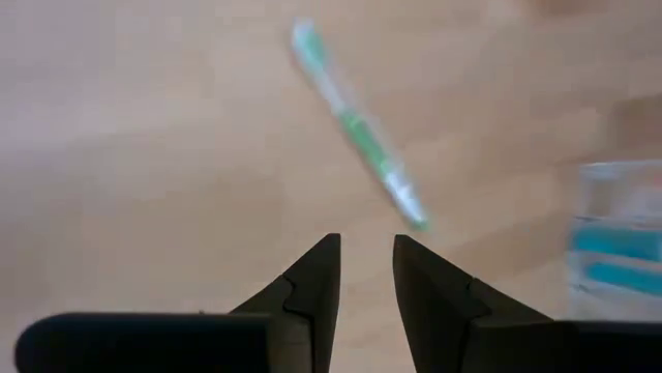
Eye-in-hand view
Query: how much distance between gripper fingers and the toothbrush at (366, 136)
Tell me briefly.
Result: The gap from the gripper tips to the toothbrush at (366, 136) is around 6.7 in.
